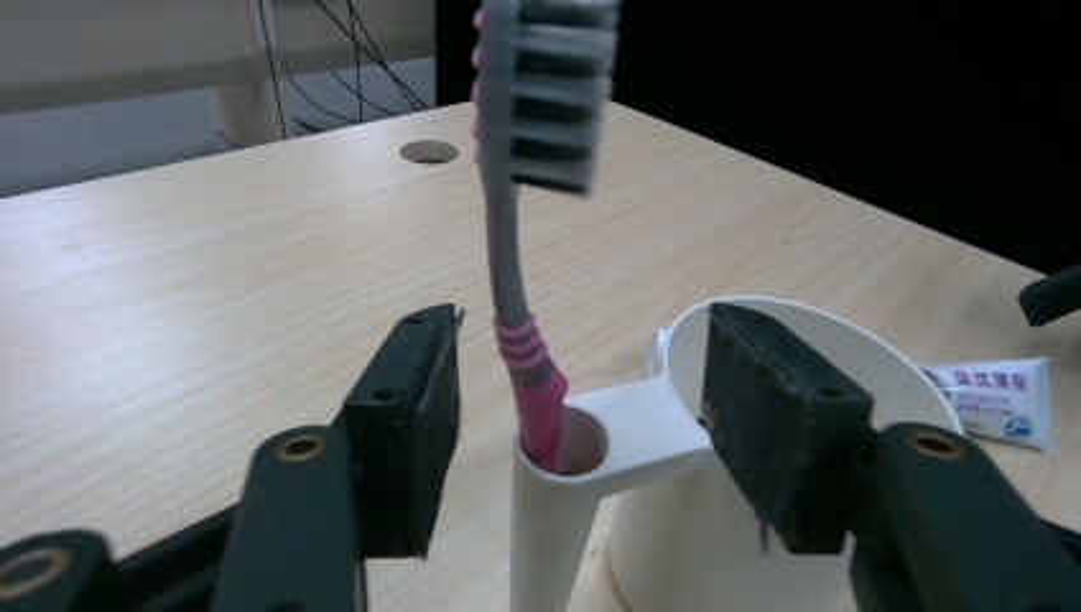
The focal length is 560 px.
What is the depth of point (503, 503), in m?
0.22
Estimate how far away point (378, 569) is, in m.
0.19
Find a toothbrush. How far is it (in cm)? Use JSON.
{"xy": [546, 47], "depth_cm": 6.8}
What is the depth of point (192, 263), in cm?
32.1
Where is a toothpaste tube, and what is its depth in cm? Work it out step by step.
Position in the image: (995, 391)
Endpoints: (984, 363), (988, 437)
Apparent size = sqrt((988 - 984)^2 + (437 - 363)^2) = 74 px
Real size ≈ 3.5 cm
Distance = focal length * real size / apparent size = 560 * 3.5 / 74 = 26.5 cm
